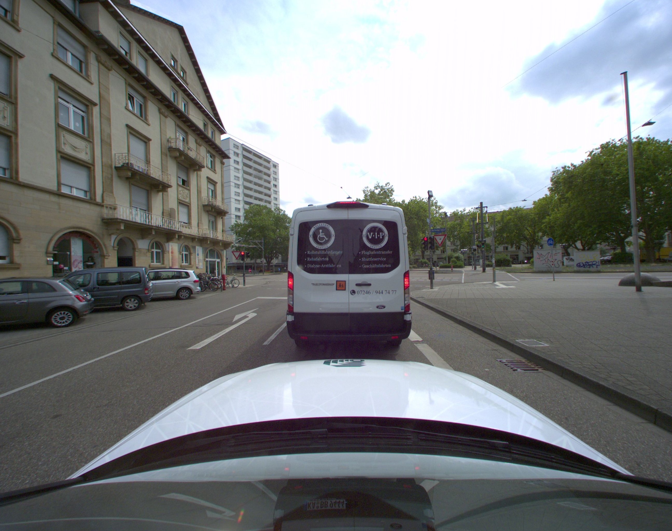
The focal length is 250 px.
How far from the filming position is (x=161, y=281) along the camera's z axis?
12812 millimetres

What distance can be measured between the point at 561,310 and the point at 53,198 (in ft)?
71.2

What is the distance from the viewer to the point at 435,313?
309 inches

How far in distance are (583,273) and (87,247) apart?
122 ft

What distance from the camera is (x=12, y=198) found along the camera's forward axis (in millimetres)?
11141

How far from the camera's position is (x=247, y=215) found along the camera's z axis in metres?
77.2

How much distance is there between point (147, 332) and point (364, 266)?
6.47 metres

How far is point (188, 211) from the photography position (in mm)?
24230

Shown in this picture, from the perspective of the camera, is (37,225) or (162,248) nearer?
(37,225)

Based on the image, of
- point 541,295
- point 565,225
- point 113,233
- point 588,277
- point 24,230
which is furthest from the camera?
point 565,225

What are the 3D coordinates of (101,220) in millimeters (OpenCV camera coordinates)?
(-14475, -2582, 15211)

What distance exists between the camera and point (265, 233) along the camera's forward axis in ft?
236

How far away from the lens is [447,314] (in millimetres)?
7227

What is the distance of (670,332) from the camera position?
4374mm

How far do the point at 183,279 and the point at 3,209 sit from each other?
7385mm

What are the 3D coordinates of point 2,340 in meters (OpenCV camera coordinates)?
(-8.55, 1.90, 6.35)

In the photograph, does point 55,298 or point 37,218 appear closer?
point 55,298

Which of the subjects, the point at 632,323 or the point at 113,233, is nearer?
the point at 632,323

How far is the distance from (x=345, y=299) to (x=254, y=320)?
4.57 meters

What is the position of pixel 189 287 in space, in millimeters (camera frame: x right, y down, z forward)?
(-8130, 1226, 13558)

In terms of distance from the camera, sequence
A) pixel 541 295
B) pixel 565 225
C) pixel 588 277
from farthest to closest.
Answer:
1. pixel 565 225
2. pixel 588 277
3. pixel 541 295

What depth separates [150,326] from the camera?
7.36m

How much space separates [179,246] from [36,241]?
10360 mm
